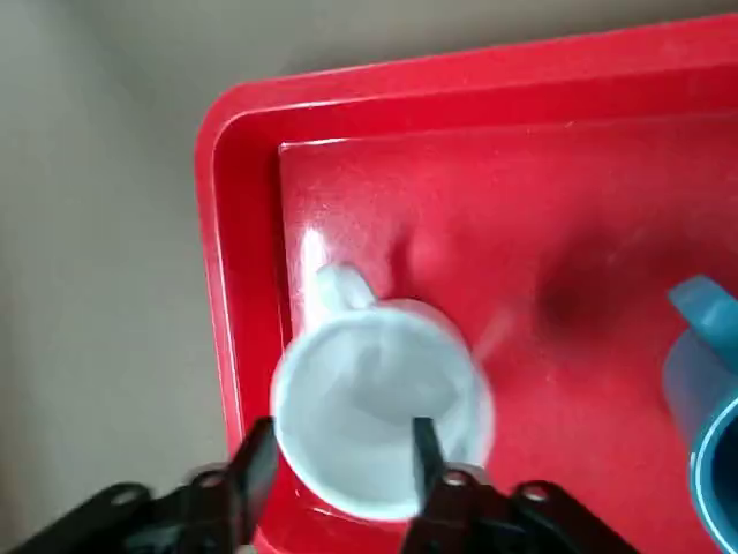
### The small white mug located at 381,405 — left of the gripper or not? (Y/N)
N

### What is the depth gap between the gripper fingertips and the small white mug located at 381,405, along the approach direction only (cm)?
Approximately 5 centimetres.

